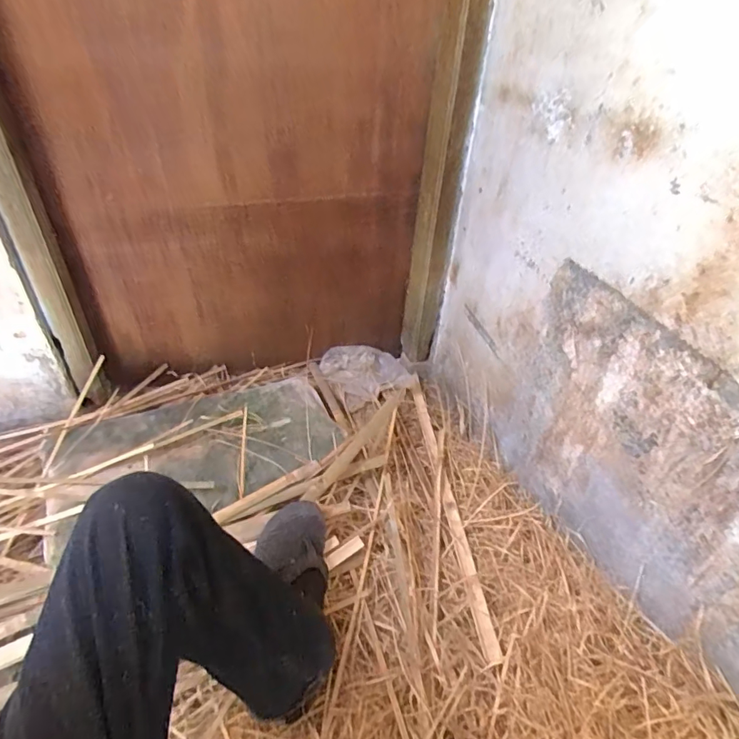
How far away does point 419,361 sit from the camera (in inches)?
54.41

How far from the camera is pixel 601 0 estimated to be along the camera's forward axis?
63.6 centimetres

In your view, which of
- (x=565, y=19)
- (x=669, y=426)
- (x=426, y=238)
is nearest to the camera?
(x=669, y=426)

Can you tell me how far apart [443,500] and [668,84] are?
0.764m

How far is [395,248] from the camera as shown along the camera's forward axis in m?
1.363

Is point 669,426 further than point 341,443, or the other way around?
point 341,443

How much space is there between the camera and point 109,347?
43.09 inches

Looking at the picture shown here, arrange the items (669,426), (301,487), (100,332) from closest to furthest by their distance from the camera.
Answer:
(669,426), (301,487), (100,332)

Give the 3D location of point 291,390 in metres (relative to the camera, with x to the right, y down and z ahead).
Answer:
(-0.192, 0.052, 1.186)

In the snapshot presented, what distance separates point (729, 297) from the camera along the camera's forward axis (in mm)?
523

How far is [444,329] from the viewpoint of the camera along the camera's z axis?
4.173ft

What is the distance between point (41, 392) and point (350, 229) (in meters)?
0.813

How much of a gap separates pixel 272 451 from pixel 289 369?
14.63 inches

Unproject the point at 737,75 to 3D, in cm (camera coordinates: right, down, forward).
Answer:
(37.5, -30.0, 48.9)

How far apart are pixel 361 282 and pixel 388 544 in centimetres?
81.9

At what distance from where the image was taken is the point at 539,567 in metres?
0.841

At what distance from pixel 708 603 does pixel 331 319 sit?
47.16 inches

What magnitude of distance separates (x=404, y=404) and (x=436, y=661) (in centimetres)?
67.1

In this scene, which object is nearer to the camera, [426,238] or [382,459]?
[382,459]

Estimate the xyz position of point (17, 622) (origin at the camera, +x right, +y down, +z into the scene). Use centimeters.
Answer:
(-55.0, 39.5, 75.0)

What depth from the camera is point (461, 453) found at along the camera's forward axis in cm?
108.9

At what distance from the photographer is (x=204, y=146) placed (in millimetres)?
1137

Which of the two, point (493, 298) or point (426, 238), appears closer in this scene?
point (493, 298)
